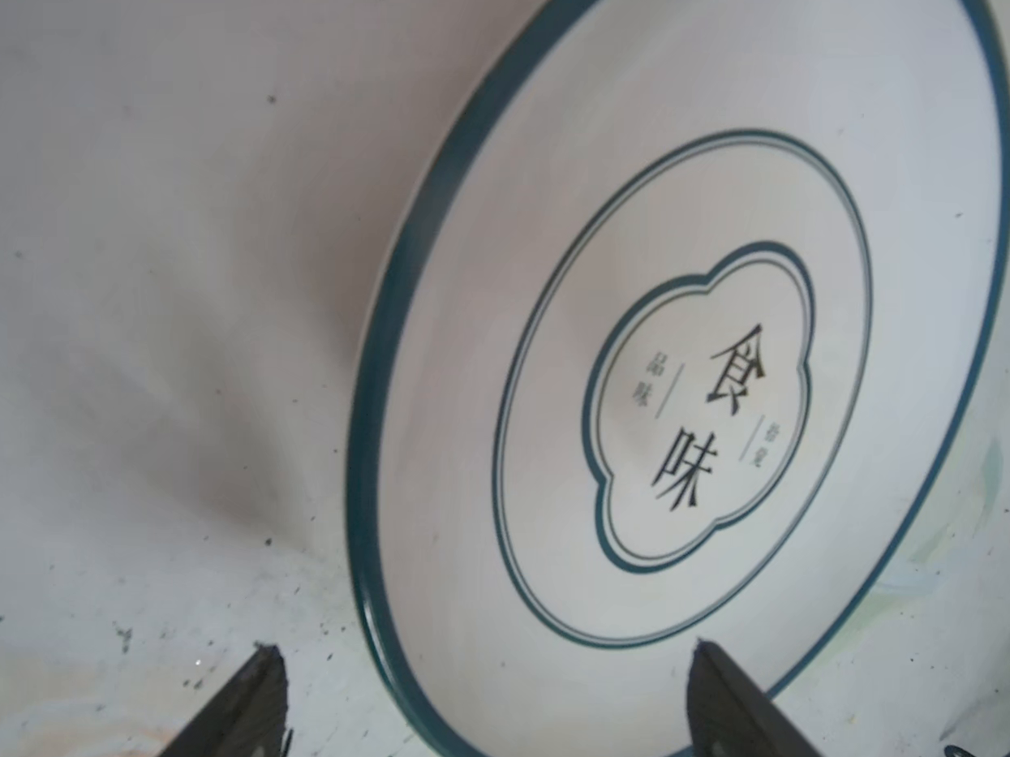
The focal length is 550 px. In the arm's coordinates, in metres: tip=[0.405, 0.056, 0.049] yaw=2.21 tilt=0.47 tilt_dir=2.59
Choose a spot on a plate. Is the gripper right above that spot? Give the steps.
Plate: pixel (685, 299)
Going straight down, the gripper lands at: (414, 556)
Error right in the image: about 0.061 m
Error up in the image: about 0.053 m
Image right, in the arm's axes = (cos(yaw), sin(yaw)) = (cos(2.21), sin(2.21)) = (-0.597, 0.803)
Image up, in the arm's axes = (-sin(yaw), cos(yaw)) = (-0.803, -0.597)
Move = error right * image right + error up * image up = 0.061 * (-0.597, 0.803) + 0.053 * (-0.803, -0.597) = (-0.079, 0.017) m
Goal = tip + move = (0.405, 0.056) + (-0.079, 0.017) = (0.326, 0.073) m
Length of the move = sqrt((-0.079)^2 + 0.017^2) = 0.081 m
Lined up (within 0.02 m)? 0.081 >= 0.02, so no
